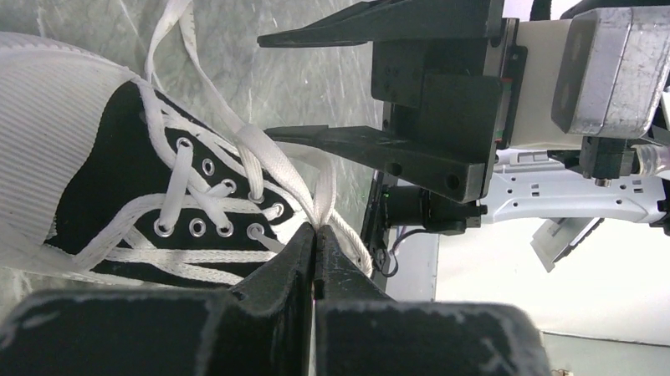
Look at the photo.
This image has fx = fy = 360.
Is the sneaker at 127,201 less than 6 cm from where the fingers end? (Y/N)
N
